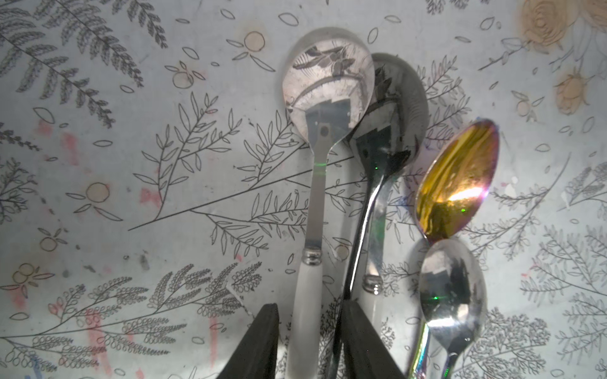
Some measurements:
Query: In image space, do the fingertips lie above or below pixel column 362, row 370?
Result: above
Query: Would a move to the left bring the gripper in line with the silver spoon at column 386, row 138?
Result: nope
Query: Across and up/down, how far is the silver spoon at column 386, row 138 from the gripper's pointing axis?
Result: 3.2 centimetres to the right, 6.6 centimetres up
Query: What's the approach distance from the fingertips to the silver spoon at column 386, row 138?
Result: 2.4 centimetres
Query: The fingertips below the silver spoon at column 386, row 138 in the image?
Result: yep
